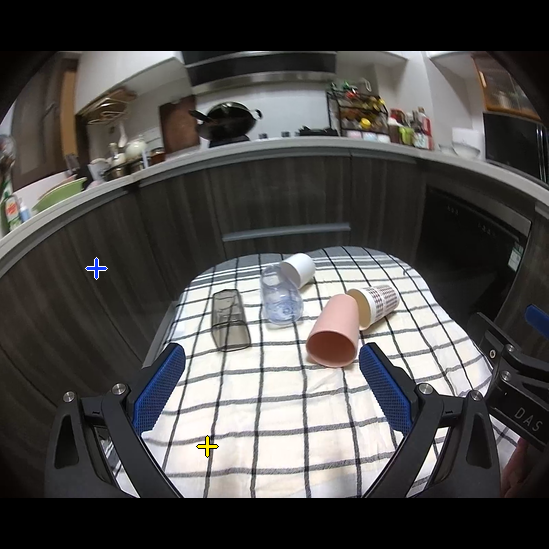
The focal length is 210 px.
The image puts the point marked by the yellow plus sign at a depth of 200 millimetres.
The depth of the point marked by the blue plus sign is 553 millimetres.
